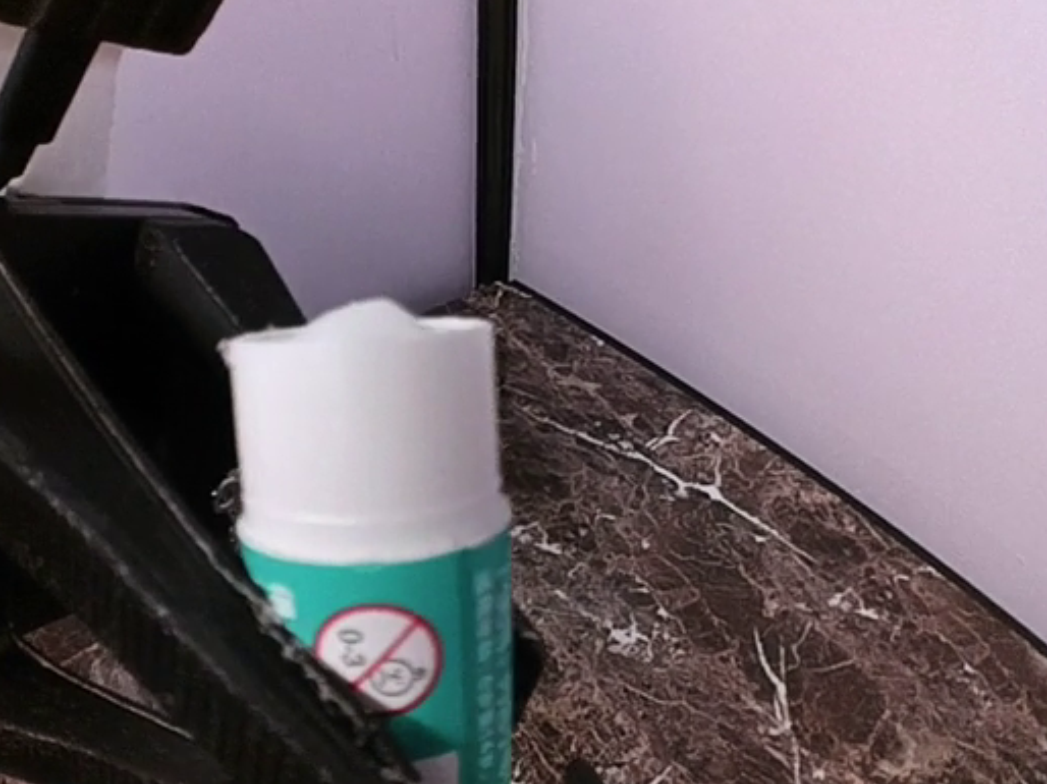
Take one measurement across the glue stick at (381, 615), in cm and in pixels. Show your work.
Physical size: about 1.8 cm
Edges: (287, 624), (510, 605)
Size in pixels = sqrt((510 - 287)^2 + (624 - 605)^2) = 224 px
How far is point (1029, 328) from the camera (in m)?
0.36
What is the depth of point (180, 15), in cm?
7.4
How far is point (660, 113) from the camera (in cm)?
54.9
